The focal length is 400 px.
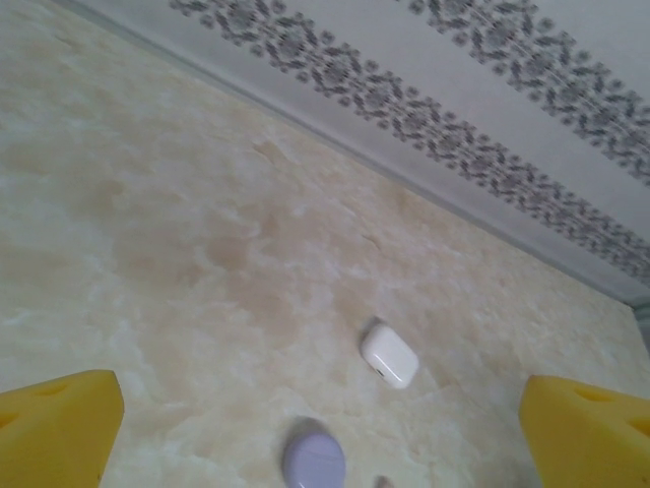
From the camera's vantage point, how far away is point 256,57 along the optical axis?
463 mm

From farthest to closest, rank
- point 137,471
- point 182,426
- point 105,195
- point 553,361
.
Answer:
point 553,361, point 105,195, point 182,426, point 137,471

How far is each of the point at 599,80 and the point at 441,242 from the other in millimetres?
252

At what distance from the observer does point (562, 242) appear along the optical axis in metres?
0.67

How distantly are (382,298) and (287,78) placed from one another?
0.928ft

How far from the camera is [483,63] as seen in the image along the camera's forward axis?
44.1 cm

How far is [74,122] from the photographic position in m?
0.35

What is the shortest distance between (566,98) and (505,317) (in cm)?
27.9

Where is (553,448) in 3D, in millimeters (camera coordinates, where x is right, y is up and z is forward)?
(47, -40, 79)

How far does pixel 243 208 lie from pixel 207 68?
0.20m

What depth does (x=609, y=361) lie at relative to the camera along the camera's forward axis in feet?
2.01

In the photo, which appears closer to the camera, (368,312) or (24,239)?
(24,239)

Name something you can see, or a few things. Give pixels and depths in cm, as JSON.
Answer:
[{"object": "white case", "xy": [388, 354], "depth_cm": 37.7}, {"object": "purple case", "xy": [313, 461], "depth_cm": 29.4}]

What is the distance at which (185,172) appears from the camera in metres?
0.38

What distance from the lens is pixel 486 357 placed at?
18.67 inches

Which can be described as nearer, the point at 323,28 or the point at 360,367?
the point at 360,367

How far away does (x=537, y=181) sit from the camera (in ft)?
1.86

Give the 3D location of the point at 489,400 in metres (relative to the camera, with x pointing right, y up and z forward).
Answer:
(0.191, -0.170, 0.443)
